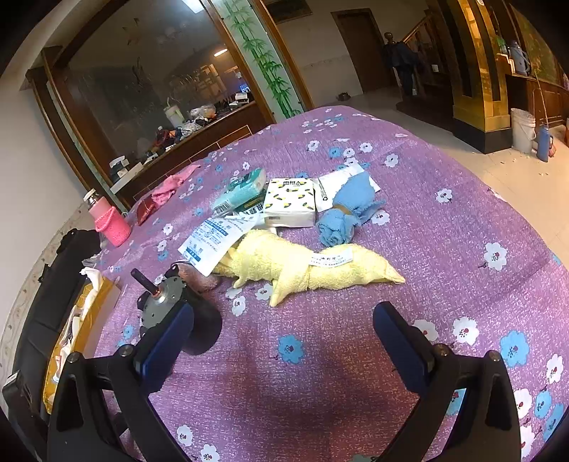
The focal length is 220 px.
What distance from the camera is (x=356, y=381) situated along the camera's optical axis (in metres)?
0.108

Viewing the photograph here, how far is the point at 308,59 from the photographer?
3.102 m

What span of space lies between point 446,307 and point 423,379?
0.087m

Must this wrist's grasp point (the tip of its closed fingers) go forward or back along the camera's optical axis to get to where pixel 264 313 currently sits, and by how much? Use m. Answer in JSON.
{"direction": "forward", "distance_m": 0.046}

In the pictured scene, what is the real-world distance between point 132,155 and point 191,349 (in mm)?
1690

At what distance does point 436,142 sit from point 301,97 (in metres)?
1.415

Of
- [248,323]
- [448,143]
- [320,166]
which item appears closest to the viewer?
[248,323]

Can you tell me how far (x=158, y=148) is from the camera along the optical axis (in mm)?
1168

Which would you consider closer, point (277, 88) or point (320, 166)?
point (320, 166)

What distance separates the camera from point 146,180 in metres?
1.241

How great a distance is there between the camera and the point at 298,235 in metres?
0.231

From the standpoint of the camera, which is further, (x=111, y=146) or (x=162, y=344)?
(x=111, y=146)

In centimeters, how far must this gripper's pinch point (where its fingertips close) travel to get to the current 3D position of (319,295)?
4.8

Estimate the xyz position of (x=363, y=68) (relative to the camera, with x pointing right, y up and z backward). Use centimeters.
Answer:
(163.2, 348.4, -322.2)

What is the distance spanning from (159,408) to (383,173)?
36.1 centimetres

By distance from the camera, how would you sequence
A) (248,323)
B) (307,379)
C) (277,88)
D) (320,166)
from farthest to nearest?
(277,88) → (320,166) → (248,323) → (307,379)

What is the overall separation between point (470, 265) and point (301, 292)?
0.141m

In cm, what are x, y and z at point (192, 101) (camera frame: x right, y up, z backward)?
(-58.9, 89.1, -112.0)

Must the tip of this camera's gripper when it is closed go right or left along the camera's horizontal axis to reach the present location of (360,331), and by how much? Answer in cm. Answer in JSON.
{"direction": "right", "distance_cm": 5.1}

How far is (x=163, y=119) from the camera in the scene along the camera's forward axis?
46.04 inches

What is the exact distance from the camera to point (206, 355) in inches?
6.54

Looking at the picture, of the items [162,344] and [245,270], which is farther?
[245,270]

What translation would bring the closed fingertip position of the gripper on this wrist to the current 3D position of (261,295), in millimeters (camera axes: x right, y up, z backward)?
(-21, -14, -61)

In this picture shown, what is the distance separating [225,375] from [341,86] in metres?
4.806

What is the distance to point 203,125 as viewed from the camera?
1.095m

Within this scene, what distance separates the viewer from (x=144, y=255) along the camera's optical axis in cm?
36.4

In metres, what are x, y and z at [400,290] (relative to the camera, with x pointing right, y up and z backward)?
(0.085, -0.037, -0.140)
